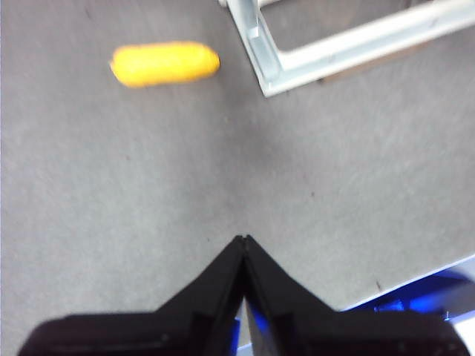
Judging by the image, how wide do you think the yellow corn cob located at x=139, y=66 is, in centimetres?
roughly 4.7 centimetres
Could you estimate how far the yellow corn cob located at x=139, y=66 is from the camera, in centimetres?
roughly 41.7 centimetres
